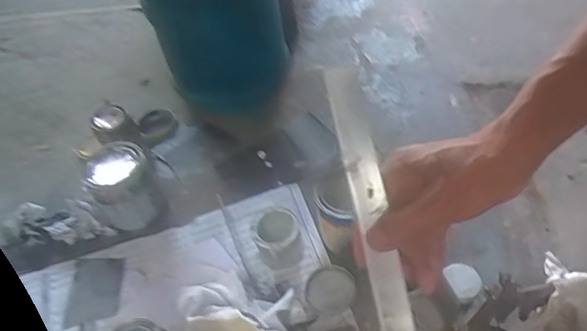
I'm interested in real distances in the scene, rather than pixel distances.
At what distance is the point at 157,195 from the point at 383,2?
790 millimetres

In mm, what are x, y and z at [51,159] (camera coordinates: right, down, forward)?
(-509, -13, 1059)

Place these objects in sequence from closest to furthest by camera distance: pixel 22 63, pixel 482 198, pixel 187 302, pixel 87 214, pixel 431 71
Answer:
1. pixel 482 198
2. pixel 187 302
3. pixel 87 214
4. pixel 431 71
5. pixel 22 63

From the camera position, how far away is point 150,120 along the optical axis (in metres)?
1.063

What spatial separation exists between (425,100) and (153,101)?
58.8 centimetres

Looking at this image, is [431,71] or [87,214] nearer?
[87,214]

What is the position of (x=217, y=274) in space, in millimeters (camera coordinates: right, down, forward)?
(-120, 171, 797)

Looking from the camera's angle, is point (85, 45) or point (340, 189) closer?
point (340, 189)

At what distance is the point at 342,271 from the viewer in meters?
0.796

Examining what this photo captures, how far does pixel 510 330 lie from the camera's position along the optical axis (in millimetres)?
695

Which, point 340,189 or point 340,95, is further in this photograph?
point 340,95

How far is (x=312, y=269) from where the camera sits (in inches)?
32.17

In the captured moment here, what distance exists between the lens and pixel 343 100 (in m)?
1.049

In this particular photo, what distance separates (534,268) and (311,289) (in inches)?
13.73

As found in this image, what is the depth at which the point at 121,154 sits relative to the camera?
841 mm

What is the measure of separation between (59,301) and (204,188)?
301 millimetres

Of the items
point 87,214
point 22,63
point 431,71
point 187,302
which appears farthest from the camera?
point 22,63

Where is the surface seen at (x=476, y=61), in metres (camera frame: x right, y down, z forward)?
(0.404, -0.231, 1.117)

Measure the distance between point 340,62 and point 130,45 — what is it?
20.96 inches

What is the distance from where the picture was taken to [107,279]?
2.782 ft

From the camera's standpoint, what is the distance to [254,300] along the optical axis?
29.59 inches

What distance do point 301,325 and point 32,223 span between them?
0.512 metres

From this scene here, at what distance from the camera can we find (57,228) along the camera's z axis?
88.1 centimetres
